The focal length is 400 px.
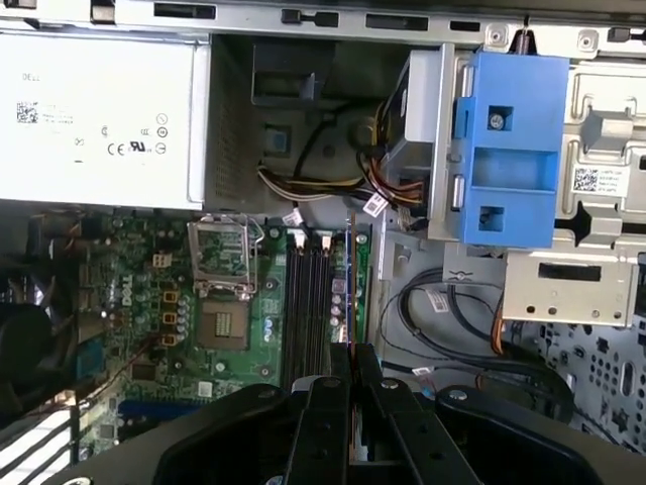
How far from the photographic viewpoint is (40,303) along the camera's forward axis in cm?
25.3

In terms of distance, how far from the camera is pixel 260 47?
179mm

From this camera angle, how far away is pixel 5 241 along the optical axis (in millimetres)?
248

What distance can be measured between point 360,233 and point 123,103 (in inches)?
7.71

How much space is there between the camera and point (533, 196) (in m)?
0.170

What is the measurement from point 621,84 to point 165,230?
1.026ft

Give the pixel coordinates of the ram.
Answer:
(350, 293)

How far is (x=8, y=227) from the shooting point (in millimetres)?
250

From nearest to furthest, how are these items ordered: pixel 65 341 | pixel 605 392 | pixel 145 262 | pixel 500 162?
pixel 500 162 → pixel 605 392 → pixel 65 341 → pixel 145 262

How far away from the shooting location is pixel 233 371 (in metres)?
0.339

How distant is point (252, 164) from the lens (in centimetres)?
29.4

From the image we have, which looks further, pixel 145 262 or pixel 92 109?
pixel 145 262

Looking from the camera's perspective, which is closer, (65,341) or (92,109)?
(92,109)

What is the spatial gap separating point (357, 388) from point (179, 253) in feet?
0.800

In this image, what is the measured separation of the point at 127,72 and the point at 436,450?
196 mm

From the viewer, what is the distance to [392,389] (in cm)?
11.4

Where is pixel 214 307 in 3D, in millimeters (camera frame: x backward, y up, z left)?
(-332, -50, 91)

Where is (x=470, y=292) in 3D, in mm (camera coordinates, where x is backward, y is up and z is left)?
(-344, -39, -127)
